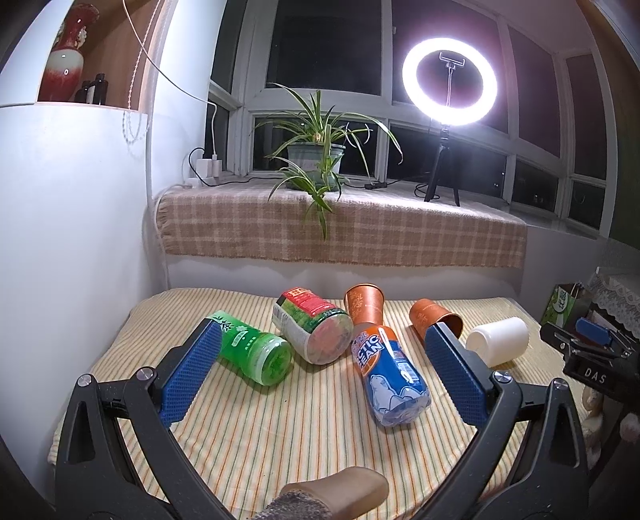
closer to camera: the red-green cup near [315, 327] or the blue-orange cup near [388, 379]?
blue-orange cup

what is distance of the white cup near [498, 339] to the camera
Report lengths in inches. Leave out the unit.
10.5

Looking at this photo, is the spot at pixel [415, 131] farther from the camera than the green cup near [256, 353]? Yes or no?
Yes.

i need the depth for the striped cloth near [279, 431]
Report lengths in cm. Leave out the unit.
20.8

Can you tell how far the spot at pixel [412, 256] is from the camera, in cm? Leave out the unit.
49.9

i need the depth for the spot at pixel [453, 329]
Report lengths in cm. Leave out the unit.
34.5

